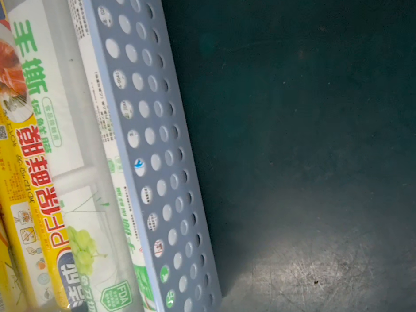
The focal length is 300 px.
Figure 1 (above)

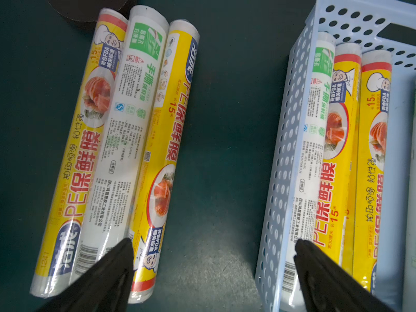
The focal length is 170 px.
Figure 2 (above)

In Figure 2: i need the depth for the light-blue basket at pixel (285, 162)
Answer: 182 millimetres
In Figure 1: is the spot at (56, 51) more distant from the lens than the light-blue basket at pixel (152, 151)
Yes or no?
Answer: yes
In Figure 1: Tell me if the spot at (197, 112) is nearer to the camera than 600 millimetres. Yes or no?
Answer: yes
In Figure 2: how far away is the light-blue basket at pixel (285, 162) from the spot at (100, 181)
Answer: 195 millimetres
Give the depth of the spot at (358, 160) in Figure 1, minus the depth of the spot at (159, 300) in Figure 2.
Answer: -37 millimetres
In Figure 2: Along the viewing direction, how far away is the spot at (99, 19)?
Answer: 213 millimetres
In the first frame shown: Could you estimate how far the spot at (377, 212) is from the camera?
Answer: 186 millimetres
